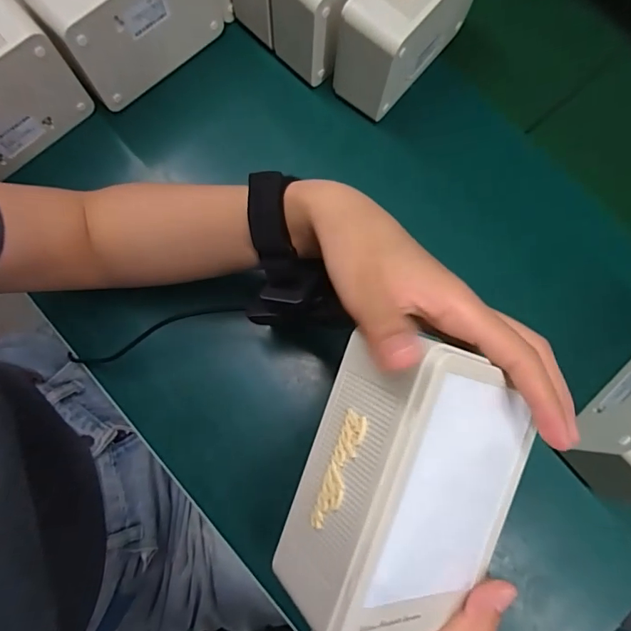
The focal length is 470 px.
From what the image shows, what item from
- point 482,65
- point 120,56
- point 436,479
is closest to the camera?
point 436,479

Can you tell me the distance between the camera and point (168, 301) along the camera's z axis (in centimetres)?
42.6

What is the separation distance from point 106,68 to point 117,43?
0.023 m

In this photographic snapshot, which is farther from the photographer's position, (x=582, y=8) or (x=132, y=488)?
(x=582, y=8)

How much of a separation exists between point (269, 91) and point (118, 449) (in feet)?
1.217

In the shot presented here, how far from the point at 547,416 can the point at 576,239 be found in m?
0.319

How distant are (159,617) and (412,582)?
370 millimetres

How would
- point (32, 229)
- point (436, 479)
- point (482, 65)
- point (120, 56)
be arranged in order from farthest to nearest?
point (482, 65) → point (120, 56) → point (32, 229) → point (436, 479)

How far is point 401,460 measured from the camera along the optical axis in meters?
0.196

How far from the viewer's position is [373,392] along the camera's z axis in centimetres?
21.1

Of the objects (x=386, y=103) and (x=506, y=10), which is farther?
(x=506, y=10)

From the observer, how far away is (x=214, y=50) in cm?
45.2

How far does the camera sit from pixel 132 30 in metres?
0.380

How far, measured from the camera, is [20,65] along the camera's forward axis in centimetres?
35.1

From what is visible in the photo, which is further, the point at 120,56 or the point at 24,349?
the point at 24,349

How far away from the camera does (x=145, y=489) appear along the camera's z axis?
17.59 inches

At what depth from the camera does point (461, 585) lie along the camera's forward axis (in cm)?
24.1

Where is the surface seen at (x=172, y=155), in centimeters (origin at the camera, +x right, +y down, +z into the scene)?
(-13.9, -15.6, 45.2)

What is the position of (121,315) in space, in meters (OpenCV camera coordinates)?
(-0.173, 0.000, 0.417)

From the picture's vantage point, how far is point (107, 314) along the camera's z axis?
1.359 ft

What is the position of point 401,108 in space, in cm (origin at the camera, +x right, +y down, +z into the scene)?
(8.3, -20.1, 45.1)

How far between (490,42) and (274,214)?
37.2 centimetres

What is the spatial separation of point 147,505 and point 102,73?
0.387m
